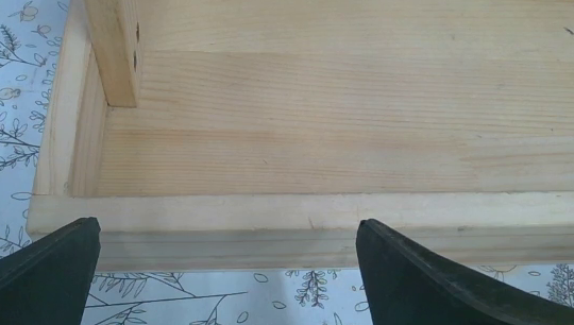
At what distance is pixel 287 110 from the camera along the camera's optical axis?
269 mm

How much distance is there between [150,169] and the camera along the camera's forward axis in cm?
23.3

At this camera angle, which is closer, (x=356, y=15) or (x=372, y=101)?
(x=372, y=101)

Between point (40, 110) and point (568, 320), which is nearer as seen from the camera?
point (568, 320)

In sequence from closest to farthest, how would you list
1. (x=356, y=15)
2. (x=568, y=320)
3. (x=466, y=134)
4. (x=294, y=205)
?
(x=568, y=320), (x=294, y=205), (x=466, y=134), (x=356, y=15)

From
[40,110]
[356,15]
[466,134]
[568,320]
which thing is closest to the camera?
[568,320]

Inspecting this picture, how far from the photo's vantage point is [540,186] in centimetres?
27.3

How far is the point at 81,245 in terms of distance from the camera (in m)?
0.125

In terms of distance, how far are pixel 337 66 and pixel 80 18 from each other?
6.11 inches

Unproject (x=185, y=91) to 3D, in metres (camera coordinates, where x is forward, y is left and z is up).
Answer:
(0.264, 0.060, 0.041)

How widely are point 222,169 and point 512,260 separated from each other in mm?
153

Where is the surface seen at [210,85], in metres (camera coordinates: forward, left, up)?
(0.270, 0.046, 0.046)

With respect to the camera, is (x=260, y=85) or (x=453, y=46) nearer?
(x=260, y=85)

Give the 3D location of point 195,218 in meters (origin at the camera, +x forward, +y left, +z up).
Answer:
(0.175, 0.036, -0.022)

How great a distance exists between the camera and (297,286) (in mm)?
220

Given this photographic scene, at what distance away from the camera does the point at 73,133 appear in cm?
18.5

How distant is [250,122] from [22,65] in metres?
0.144

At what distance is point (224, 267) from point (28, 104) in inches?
5.86

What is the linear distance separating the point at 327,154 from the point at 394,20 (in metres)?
0.127

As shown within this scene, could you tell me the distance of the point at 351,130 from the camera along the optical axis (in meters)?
0.270

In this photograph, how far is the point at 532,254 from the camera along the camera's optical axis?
0.761ft

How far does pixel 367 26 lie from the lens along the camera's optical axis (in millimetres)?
320

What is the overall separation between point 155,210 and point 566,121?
0.263 meters
